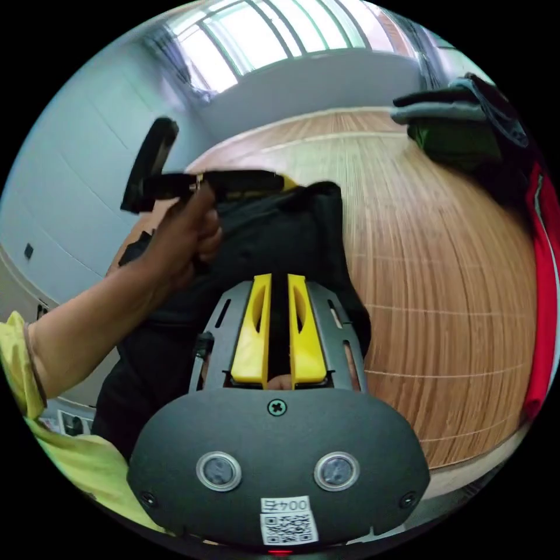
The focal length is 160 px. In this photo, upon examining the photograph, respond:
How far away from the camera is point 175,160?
199.6cm

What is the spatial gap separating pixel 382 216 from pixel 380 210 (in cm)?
2.2

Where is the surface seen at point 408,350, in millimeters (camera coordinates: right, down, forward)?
(215, 107, 205)

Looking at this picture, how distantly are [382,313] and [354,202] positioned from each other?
317 millimetres

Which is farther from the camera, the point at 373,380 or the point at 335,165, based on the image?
the point at 335,165

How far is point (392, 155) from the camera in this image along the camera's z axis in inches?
17.46

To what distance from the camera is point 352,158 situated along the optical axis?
19.92 inches

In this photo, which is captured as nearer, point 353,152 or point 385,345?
point 385,345

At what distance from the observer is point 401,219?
31.9 cm

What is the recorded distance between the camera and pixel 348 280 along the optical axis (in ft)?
0.892

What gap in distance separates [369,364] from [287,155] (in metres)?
0.936

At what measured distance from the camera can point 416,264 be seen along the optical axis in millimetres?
262

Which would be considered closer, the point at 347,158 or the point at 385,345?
the point at 385,345

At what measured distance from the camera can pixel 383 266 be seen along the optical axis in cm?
28.9

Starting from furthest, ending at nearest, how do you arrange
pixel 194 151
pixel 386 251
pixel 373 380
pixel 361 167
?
pixel 194 151 > pixel 361 167 > pixel 386 251 > pixel 373 380

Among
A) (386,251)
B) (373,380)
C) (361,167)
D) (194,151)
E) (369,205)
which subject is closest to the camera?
(373,380)

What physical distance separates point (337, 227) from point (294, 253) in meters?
0.110

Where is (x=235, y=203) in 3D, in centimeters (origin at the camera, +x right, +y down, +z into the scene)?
(-16.2, -31.6, 58.5)

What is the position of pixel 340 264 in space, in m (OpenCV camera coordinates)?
(0.118, -0.037, 0.289)

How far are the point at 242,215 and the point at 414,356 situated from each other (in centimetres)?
59.6

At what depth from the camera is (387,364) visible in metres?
0.210

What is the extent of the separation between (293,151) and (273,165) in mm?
169

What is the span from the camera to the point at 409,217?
12.29 inches
